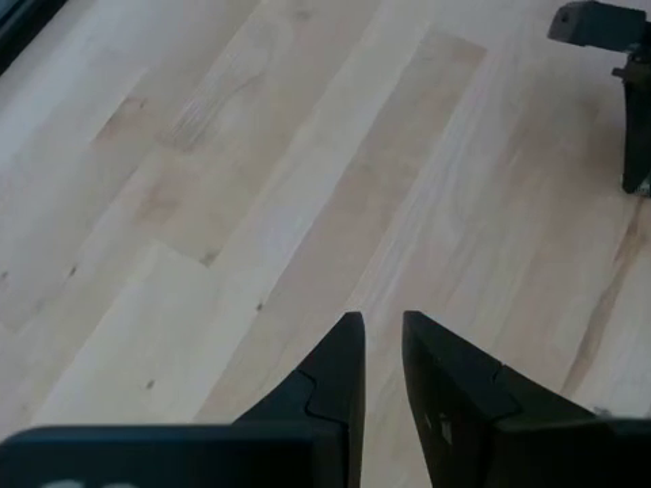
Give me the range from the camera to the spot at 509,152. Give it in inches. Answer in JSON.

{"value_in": 11.9}

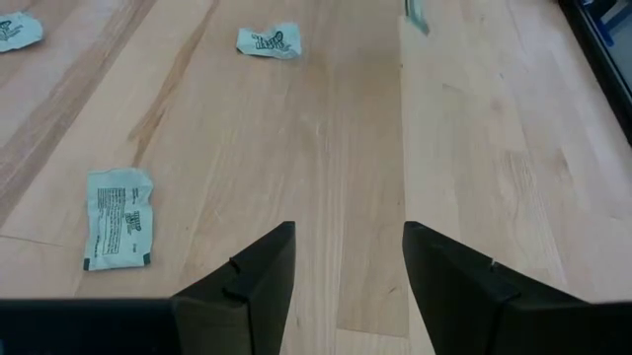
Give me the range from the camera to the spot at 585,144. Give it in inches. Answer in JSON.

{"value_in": 13.8}

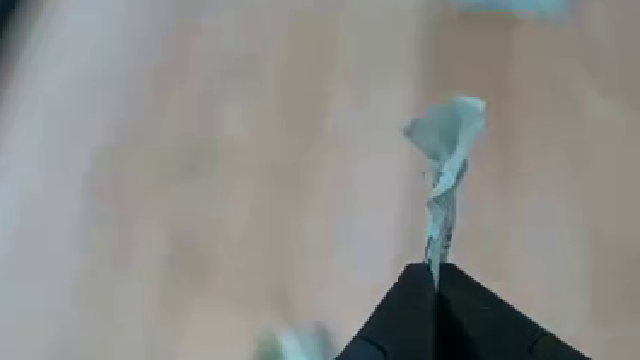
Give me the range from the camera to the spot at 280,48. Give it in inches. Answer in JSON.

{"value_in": 12.0}

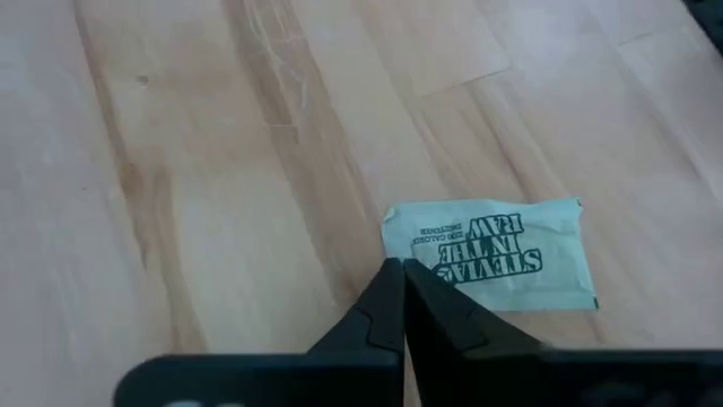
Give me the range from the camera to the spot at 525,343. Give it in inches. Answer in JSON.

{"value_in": 2.4}

